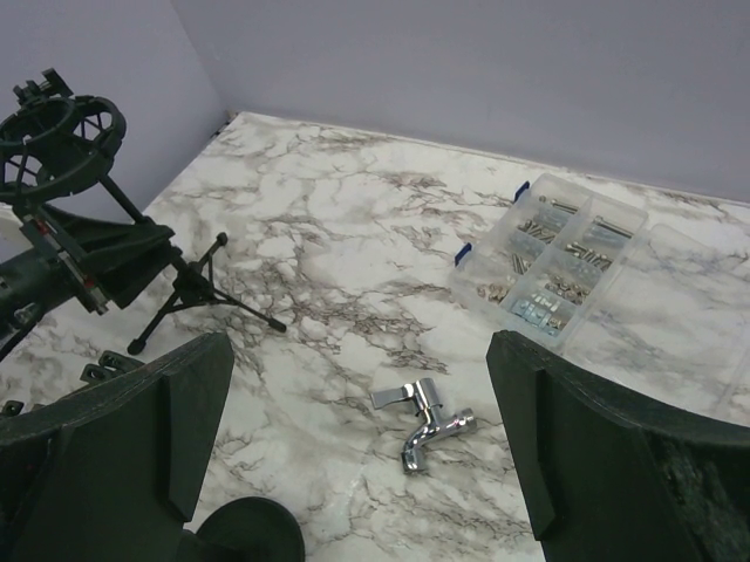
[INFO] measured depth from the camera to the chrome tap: 442 millimetres.
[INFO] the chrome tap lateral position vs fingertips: 47 millimetres right.
